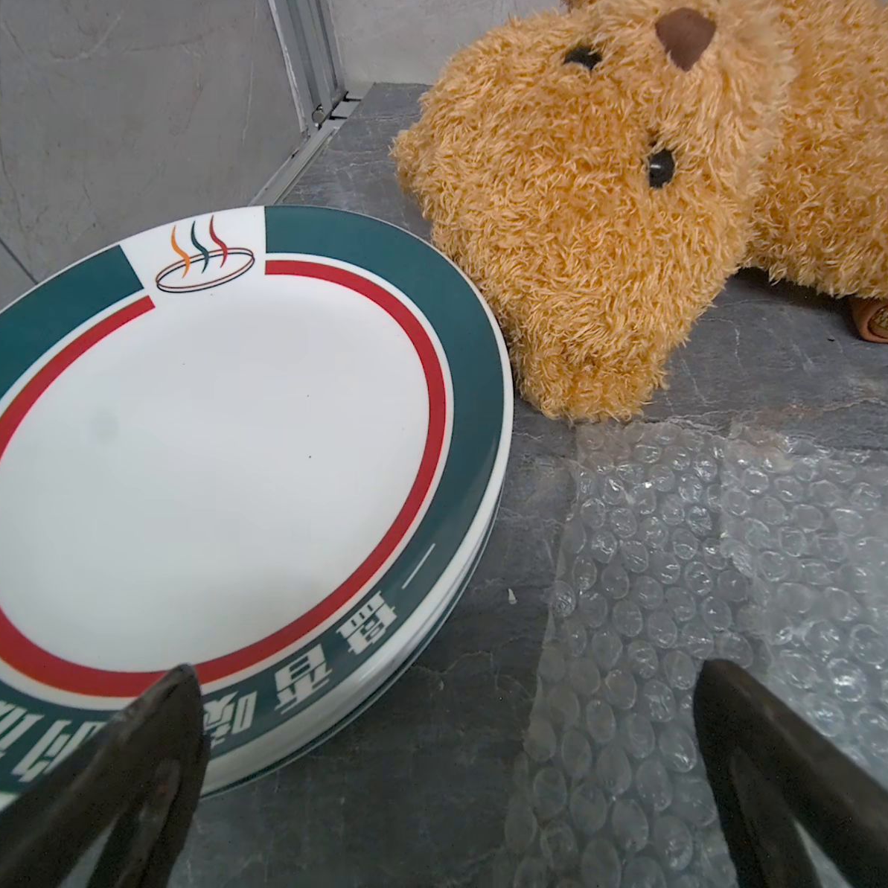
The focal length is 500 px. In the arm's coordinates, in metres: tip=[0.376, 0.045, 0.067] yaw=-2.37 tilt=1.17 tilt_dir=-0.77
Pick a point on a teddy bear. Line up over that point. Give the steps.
Teddy bear: at (668, 190)
Spot straight below the gripper: (463, 758)
Offset right in the image ≈ 0.070 m
Offset up in the image ≈ 0.130 m
Image right, in the arm's axes = (cos(yaw), sin(yaw)) = (cos(-2.37), sin(-2.37)) = (-0.717, -0.697)
Image up, in the arm's axes = (-sin(yaw), cos(yaw)) = (0.697, -0.717)
Move = offset right × image right + offset up × image up = 0.070 × (-0.717, -0.697) + 0.130 × (0.697, -0.717) = (0.040, -0.142) m
Target = tip + move = (0.376, 0.045) + (0.040, -0.142) = (0.416, -0.097) m
Length of the move = √(0.040² + (-0.142)²) = 0.148 m
Lined up before moving (within 0.02 m)? 0.148 ≥ 0.02, so no
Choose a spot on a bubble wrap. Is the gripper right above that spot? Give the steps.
Bubble wrap: at (862, 615)
Spot straight below the gripper: (463, 758)
Offset right in the image ≈ 0.118 m
Offset up in the image ≈ 0.032 m
Image right, in the arm's axes = (cos(yaw), sin(yaw)) = (cos(-2.37), sin(-2.37)) = (-0.717, -0.697)
Image up, in the arm's axes = (-sin(yaw), cos(yaw)) = (0.697, -0.717)
Move = offset right × image right + offset up × image up = 0.118 × (-0.717, -0.697) + 0.032 × (0.697, -0.717) = (-0.062, -0.105) m
Target = tip + move = (0.376, 0.045) + (-0.062, -0.105) = (0.314, -0.060) m
Length of the move = √((-0.062)² + (-0.105)²) = 0.122 m
Lined up (within 0.02 m)? 0.122 ≥ 0.02, so no
